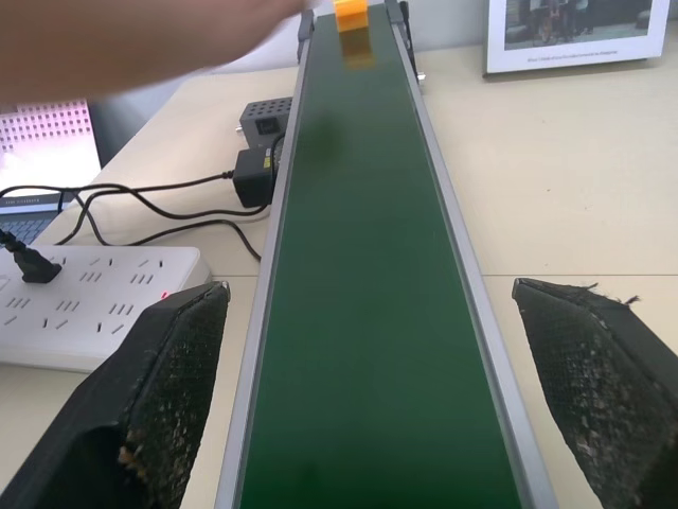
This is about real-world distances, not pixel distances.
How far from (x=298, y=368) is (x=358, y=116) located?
0.666ft

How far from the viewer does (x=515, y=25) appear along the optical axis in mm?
435

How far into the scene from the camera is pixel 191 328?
7.8 centimetres

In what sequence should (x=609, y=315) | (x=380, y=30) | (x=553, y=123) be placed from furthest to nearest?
1. (x=380, y=30)
2. (x=553, y=123)
3. (x=609, y=315)

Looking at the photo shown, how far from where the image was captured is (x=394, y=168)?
9.49 inches

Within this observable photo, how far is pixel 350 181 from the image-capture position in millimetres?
239

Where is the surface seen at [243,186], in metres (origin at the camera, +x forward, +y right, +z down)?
(0.359, -0.082, -0.060)

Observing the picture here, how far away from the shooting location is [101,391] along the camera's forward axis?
0.197 feet

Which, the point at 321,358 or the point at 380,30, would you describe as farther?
the point at 380,30

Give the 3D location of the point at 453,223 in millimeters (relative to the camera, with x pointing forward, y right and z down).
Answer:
(198, 54, -16)

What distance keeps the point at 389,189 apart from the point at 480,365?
0.375 ft

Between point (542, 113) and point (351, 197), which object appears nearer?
point (351, 197)

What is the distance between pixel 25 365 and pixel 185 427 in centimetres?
27.1

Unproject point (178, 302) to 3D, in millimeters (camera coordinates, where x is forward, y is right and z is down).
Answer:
(80, -31, 9)

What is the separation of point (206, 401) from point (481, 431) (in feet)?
0.282

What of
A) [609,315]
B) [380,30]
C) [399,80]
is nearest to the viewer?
[609,315]

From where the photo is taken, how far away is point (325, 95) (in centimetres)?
33.6

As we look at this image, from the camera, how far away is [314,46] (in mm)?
439

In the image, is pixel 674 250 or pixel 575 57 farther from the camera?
pixel 575 57

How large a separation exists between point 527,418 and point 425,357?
37 mm

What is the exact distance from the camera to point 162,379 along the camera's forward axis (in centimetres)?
6.5

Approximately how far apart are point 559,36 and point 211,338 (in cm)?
49.2

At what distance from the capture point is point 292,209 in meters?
0.231
